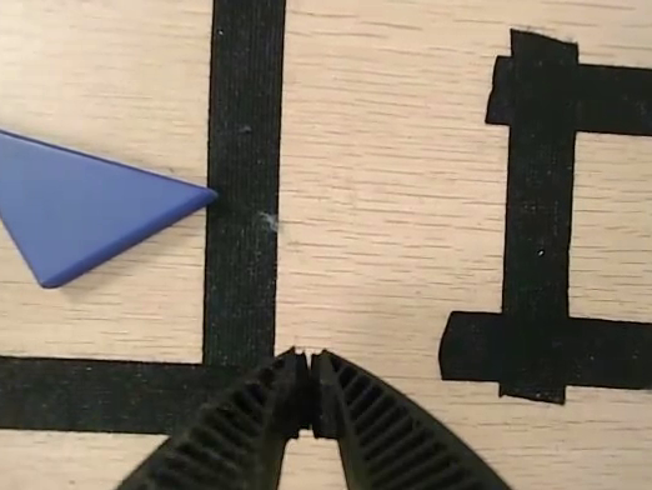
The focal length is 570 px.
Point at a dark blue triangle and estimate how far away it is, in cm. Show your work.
Position in the image: (76, 206)
Endpoints: (53, 287), (90, 155)
Span in the image = sqrt((90 - 53)**2 + (287 - 155)**2) = 137 px
Real span ~ 3.3 cm
Distance from the camera = focal length * real span / span in the image = 570 * 3.3 / 137 = 13.7 cm
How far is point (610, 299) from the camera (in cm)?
15.5
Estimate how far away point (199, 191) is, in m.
0.139
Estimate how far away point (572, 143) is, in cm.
15.5
